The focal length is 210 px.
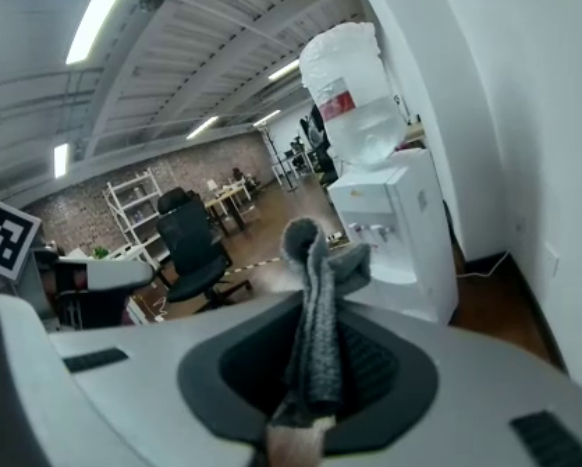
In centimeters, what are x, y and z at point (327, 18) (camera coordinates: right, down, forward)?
(53.2, -365.2, 242.8)

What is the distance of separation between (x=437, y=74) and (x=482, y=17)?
300 millimetres

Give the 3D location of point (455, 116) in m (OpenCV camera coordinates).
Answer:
(0.686, -0.461, 0.624)

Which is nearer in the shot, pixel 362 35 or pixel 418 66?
pixel 362 35

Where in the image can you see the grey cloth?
(315,339)

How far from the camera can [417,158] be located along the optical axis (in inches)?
22.06

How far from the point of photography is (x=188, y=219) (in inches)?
71.27

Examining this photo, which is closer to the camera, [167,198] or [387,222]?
[387,222]

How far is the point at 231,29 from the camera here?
2.055 meters

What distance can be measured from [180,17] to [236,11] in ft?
2.386

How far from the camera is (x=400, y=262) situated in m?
0.705

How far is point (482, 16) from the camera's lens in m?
0.261

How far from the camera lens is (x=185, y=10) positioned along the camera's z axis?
4.603 ft

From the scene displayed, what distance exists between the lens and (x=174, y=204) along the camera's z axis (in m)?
1.881

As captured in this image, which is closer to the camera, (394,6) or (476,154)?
(394,6)

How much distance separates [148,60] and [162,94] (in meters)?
1.104

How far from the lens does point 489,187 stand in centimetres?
71.4

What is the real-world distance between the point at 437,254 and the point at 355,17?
450.9 centimetres
